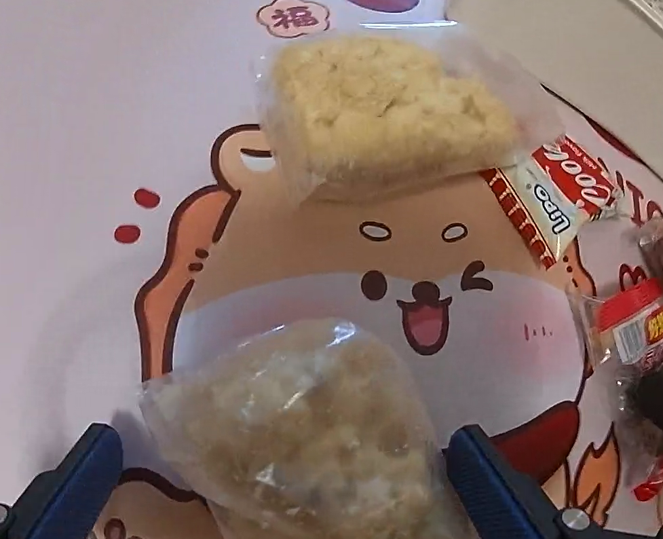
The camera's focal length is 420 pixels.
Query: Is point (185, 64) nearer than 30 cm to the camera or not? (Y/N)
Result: Y
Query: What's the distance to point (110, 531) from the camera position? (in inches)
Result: I'd estimate 3.6 in.
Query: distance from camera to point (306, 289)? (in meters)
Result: Somewhere near 0.131 m.
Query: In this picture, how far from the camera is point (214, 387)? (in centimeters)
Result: It's roughly 8.8 cm from the lens.
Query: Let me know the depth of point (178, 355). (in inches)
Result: Around 4.6 in.
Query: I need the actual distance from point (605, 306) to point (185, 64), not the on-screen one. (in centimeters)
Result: Straight line: 19.7 cm.
